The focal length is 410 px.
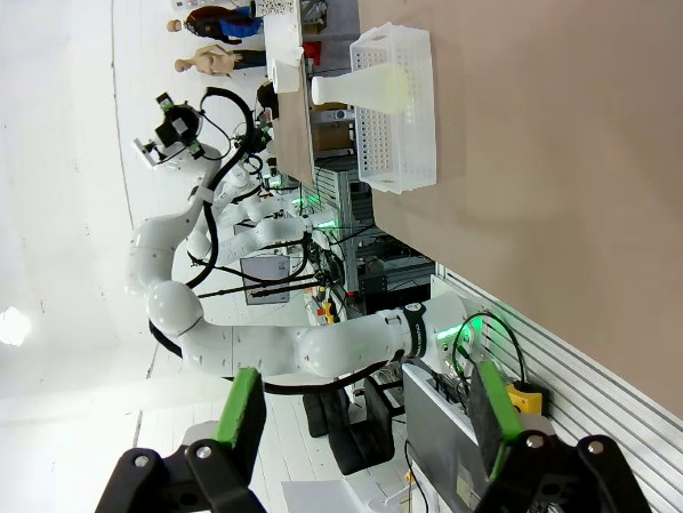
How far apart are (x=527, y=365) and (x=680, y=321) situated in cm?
47.4

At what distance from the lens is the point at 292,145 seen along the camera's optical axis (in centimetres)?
201.7

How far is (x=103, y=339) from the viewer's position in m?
3.550

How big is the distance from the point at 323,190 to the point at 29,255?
10.045 feet

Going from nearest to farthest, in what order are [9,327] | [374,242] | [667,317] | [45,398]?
[667,317], [374,242], [45,398], [9,327]

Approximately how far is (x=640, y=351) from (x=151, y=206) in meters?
3.720

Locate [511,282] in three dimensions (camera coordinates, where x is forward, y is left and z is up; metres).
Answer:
(0.545, -0.236, -0.036)

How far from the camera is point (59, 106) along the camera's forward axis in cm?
292.4

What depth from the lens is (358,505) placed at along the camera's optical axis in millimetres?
1275

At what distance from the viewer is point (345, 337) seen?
0.815 meters

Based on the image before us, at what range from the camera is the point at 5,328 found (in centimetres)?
316.3

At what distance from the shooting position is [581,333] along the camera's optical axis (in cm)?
41.7

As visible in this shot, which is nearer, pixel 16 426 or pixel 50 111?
pixel 16 426

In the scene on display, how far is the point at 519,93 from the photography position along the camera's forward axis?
0.455 metres

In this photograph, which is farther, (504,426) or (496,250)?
(496,250)

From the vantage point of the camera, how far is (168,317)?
711 millimetres

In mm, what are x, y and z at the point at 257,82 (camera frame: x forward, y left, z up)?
(3441, 751, 1550)

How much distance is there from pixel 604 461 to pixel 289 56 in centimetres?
191.8

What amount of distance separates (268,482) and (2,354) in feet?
10.674

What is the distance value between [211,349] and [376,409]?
1.713 m

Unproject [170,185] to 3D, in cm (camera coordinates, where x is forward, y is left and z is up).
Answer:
(343.9, 151.2, 63.3)

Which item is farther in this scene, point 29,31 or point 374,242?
point 29,31

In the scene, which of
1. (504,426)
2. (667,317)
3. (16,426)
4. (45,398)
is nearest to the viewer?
(504,426)
